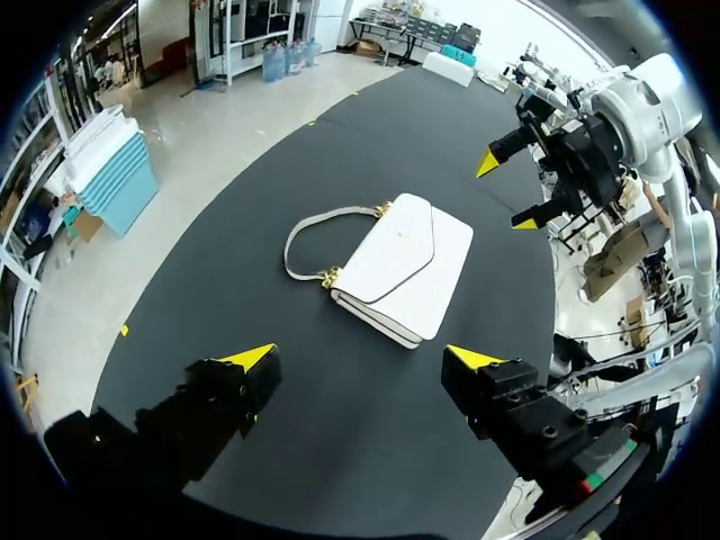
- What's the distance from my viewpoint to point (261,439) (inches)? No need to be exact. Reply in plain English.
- 9 inches from the camera.
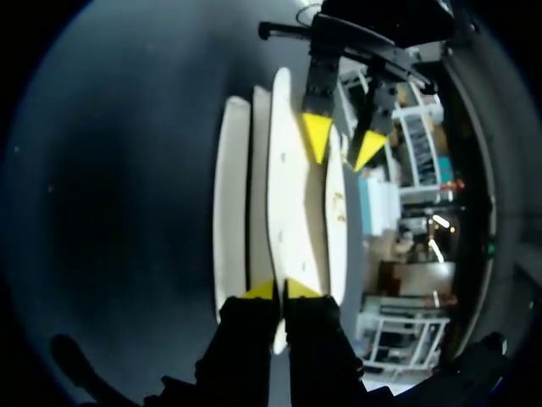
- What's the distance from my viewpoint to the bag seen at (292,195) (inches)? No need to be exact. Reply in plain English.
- 5 inches from the camera.
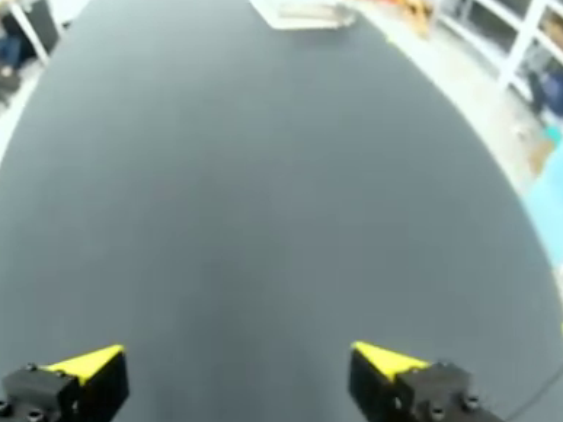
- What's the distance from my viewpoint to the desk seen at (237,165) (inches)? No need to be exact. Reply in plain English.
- 12 inches from the camera.
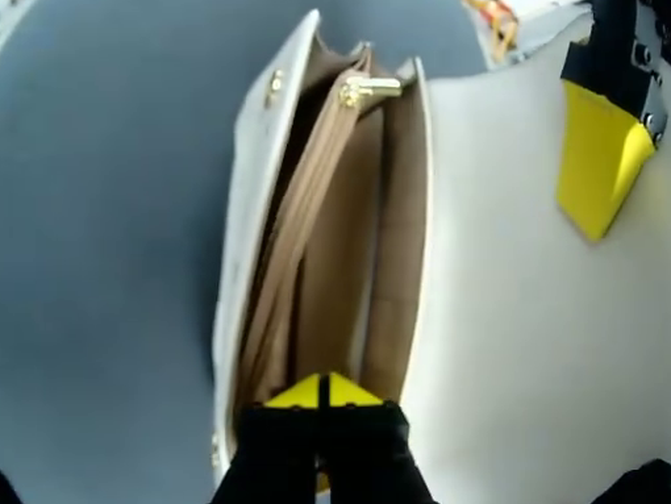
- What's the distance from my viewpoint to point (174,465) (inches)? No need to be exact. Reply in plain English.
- 6 inches from the camera.
